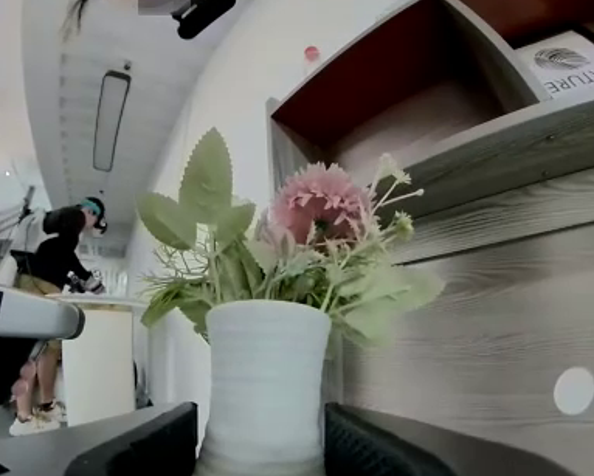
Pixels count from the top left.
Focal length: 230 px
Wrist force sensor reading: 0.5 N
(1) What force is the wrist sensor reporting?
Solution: 0.5 N
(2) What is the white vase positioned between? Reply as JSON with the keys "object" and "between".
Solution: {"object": "white vase", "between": "the two black gripper fingers"}
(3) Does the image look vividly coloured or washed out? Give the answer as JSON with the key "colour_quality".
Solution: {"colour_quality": "washed out"}
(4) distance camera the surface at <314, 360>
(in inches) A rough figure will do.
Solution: 3
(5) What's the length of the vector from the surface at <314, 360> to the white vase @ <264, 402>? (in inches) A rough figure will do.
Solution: 1
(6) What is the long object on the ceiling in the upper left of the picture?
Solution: It is a long rectangular ceiling light.
